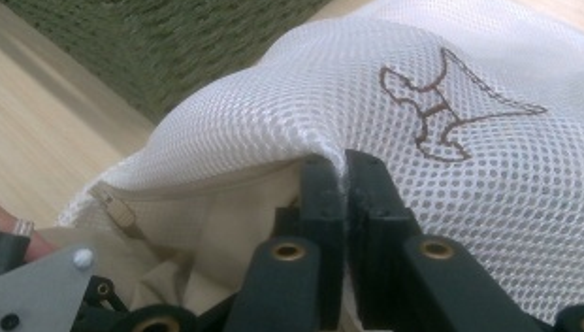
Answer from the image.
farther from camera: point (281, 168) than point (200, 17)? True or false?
false

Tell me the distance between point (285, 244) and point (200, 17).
about 9.7 inches

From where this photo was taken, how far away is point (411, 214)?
about 3.1 inches

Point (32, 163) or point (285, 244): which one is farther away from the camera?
point (32, 163)

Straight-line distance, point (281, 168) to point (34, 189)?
about 9.9 inches

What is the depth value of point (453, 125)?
about 6.0 inches

